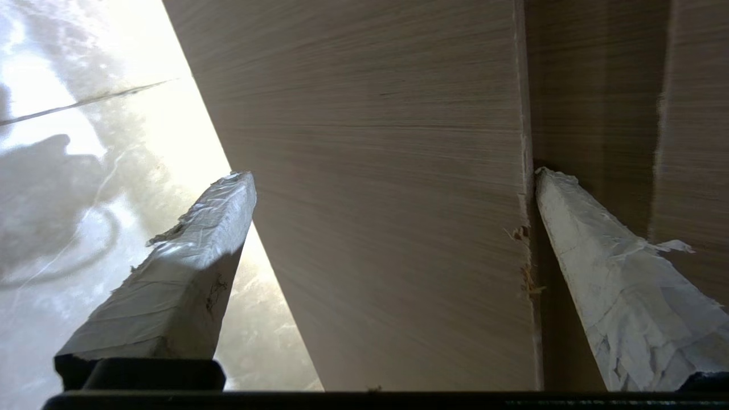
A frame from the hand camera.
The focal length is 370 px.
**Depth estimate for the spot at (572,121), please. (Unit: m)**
about 0.12 m

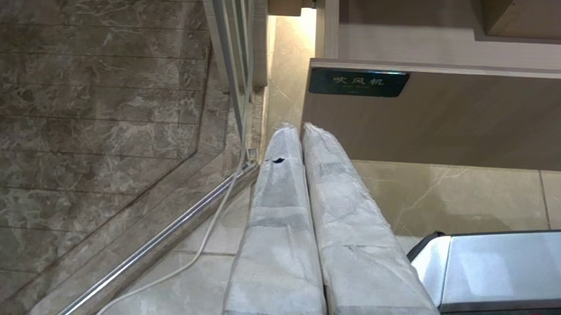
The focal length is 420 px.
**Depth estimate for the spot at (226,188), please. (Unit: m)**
about 0.71 m

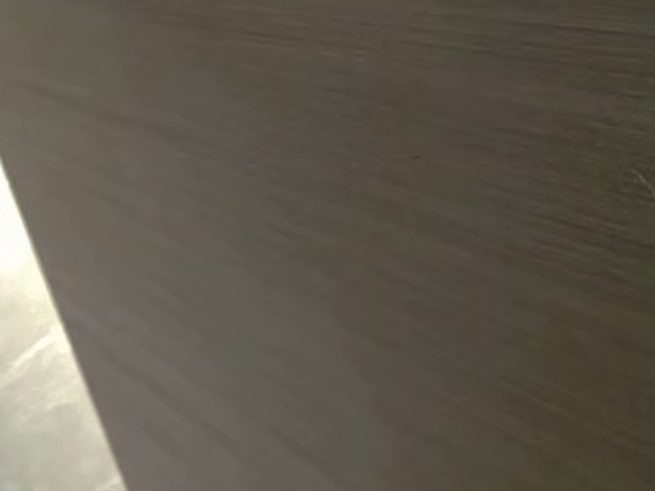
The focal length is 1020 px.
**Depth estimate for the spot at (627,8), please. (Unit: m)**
about 0.11 m

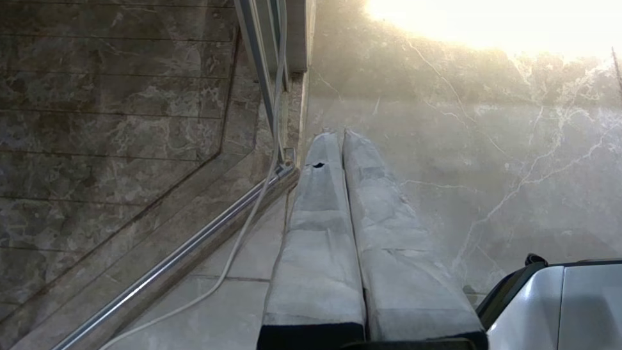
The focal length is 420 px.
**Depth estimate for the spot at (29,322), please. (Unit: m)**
about 0.51 m

